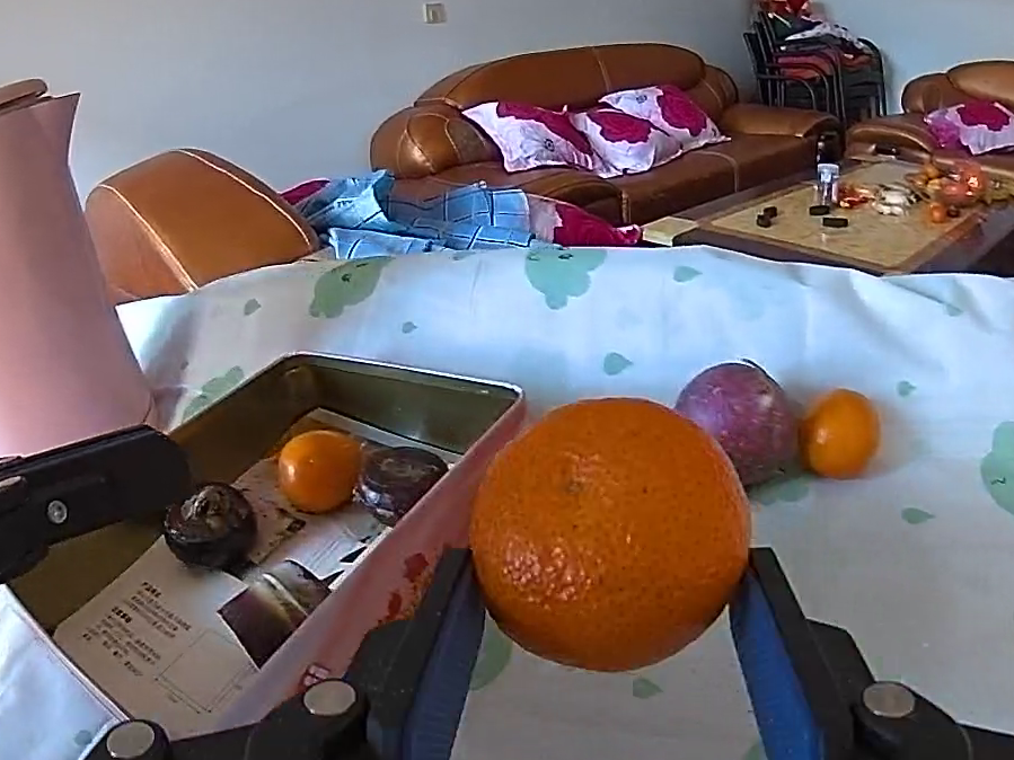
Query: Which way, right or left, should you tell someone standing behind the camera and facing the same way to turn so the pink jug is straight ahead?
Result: left
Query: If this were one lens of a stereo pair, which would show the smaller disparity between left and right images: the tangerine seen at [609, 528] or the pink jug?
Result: the pink jug
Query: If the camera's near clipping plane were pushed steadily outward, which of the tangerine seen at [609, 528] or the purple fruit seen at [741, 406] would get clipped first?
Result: the tangerine
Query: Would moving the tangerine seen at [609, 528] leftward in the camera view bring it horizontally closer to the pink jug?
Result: yes
